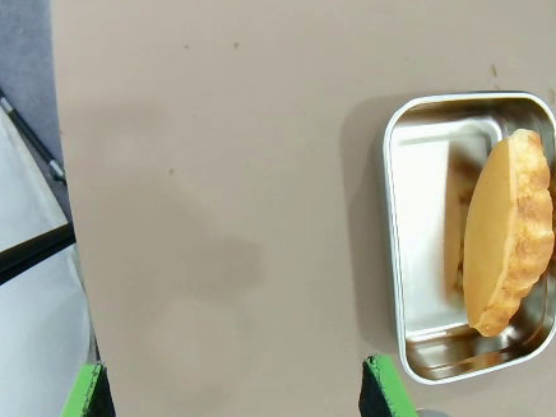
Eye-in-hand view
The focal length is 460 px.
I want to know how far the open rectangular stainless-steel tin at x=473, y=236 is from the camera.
Around 12.0 in.

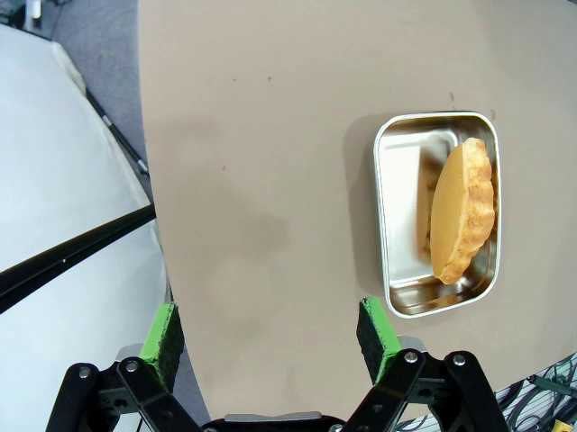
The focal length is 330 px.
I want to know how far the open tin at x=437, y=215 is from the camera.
Around 11.7 in.

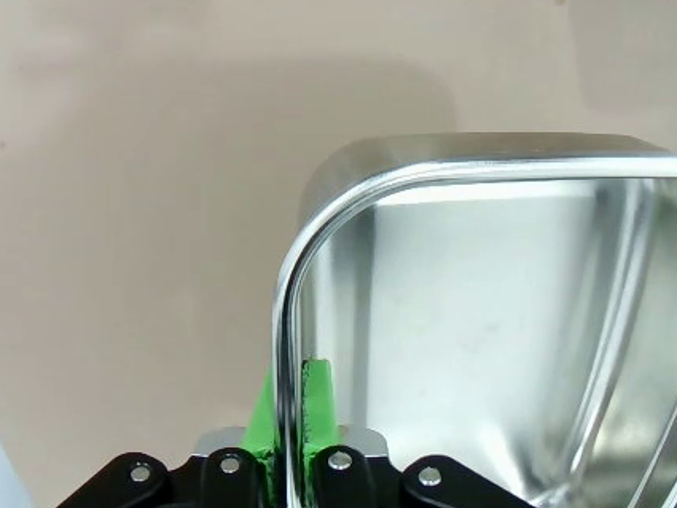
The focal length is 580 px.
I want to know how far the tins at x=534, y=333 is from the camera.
Around 8.6 in.

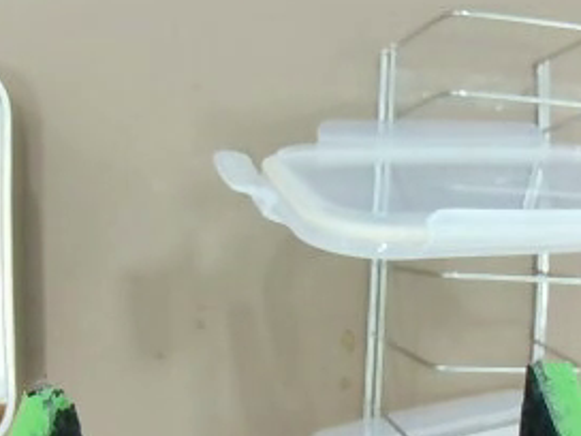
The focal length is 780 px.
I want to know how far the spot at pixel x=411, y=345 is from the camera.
Around 15.7 in.

